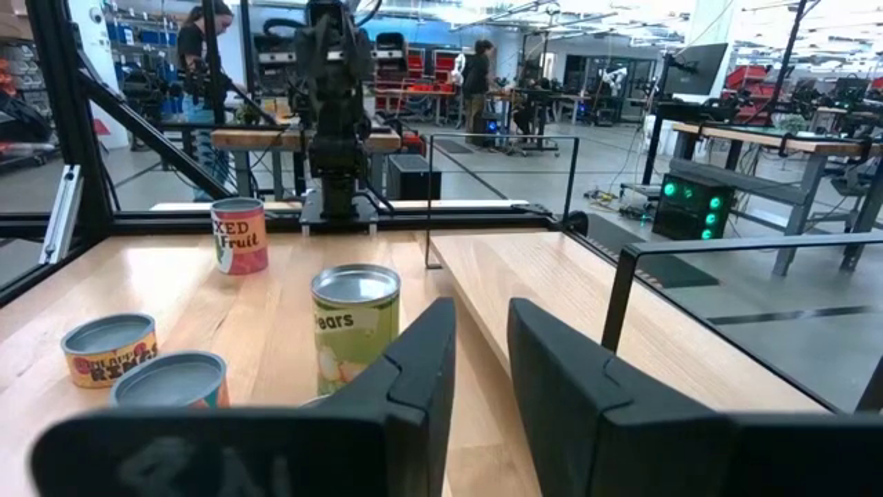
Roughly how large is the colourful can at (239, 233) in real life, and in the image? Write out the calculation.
Physical span ≈ 9.8 cm
Opposite edges: (236, 197), (244, 273)
Span in pixels = √((244 - 236)² + (273 - 197)²) = 76 px
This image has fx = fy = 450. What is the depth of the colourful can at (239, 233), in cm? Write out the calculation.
Depth = focal length · physical span / span in pixels = 450 · 9.8 / 76 = 58.0 cm
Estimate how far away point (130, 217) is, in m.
0.707
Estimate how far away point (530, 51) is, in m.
4.302
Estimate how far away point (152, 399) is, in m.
0.272
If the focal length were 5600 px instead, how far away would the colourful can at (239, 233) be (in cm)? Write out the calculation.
Depth = focal length · physical span / span in pixels = 5600 · 9.8 / 76 = 722.1 cm
